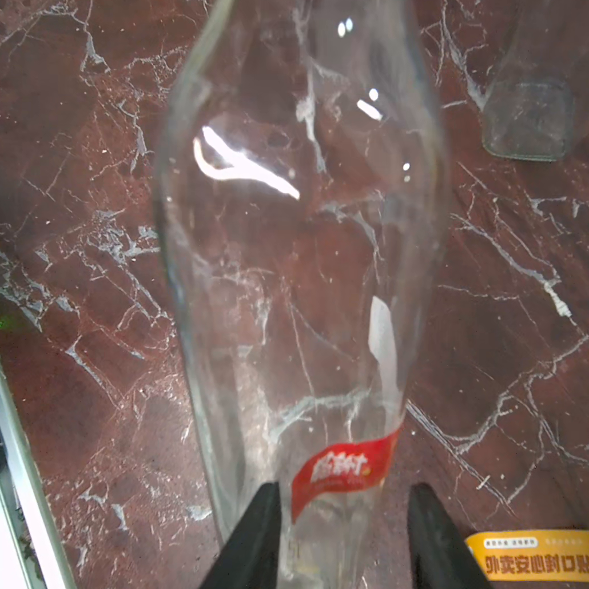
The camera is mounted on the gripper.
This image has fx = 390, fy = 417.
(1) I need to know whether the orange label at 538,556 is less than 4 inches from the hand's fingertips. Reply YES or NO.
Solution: NO
